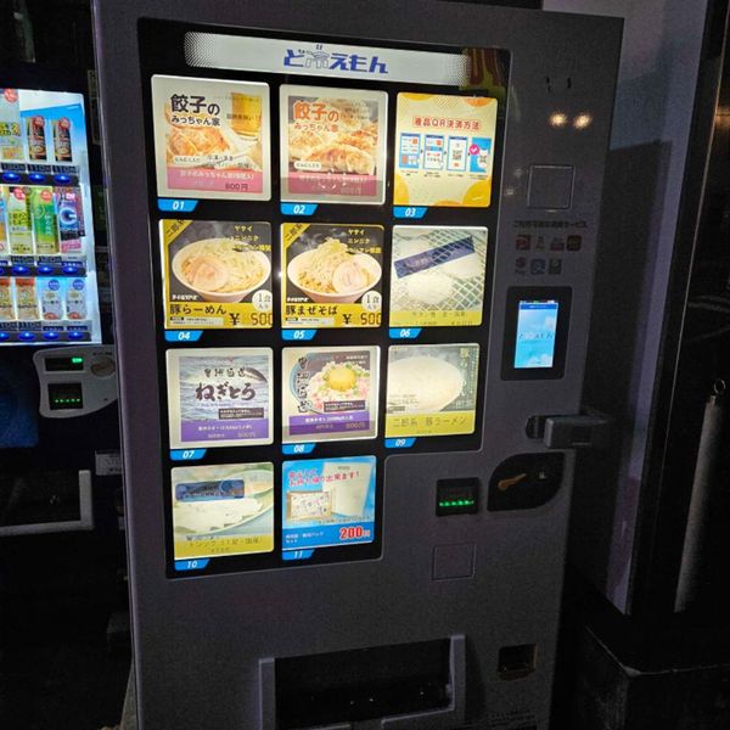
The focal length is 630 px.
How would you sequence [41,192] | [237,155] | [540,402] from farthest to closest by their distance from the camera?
[41,192], [540,402], [237,155]

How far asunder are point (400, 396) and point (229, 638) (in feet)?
2.18

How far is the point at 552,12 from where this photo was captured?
126 cm

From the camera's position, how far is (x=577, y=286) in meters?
1.41

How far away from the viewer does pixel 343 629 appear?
1.47 meters

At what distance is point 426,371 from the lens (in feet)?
4.53

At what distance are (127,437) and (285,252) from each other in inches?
19.3

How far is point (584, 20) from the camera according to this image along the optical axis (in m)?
1.28

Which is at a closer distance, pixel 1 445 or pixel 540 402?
pixel 540 402

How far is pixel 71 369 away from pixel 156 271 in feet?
3.54

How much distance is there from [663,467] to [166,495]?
1097 mm

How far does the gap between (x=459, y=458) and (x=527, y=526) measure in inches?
10.3

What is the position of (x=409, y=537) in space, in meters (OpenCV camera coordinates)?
(0.10, 0.40, 1.46)

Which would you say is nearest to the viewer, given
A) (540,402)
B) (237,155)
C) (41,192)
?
(237,155)

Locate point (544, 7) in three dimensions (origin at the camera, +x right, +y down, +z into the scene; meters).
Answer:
(0.54, -1.07, 1.89)

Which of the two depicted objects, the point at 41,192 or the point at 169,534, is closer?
the point at 169,534

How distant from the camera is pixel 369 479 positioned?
1.42m

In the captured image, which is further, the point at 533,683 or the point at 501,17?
the point at 533,683

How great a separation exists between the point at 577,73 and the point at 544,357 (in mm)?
600

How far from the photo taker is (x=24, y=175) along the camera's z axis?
1.96m

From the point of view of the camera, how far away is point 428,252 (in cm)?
133

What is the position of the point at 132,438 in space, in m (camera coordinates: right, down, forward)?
(-0.47, 0.15, 1.27)

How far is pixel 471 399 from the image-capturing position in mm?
1426
